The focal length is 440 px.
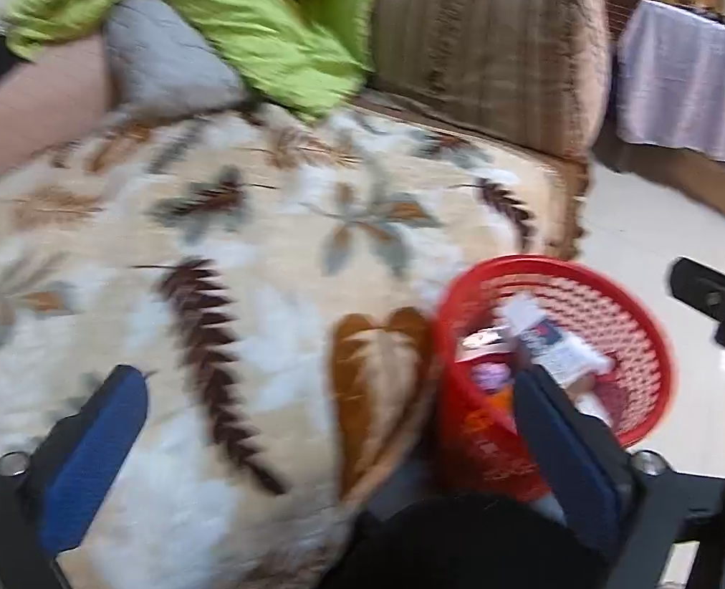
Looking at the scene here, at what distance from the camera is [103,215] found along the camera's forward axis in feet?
1.44

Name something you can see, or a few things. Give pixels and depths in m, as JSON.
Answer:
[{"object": "leaf-print blanket", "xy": [205, 267], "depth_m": 0.372}]

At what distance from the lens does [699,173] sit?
1.73 meters

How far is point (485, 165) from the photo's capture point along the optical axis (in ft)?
1.84

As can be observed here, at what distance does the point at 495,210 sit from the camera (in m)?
0.49

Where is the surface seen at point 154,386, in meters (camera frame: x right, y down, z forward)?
(-0.139, 0.066, 0.272)

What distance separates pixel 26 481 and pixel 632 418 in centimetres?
37.6

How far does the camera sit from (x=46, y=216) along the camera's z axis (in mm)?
428

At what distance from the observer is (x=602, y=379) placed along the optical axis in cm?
34.7

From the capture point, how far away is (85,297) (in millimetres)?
335

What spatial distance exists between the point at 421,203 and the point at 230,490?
352mm

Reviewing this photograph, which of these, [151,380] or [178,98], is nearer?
[151,380]

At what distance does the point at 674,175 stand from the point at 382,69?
1724mm

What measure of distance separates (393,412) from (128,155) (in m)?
0.53

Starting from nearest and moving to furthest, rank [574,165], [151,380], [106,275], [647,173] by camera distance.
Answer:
[151,380] < [106,275] < [574,165] < [647,173]

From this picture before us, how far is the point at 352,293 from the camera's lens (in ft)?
1.19

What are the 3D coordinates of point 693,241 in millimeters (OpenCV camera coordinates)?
(1207, -149, 1261)

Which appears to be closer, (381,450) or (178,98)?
(381,450)
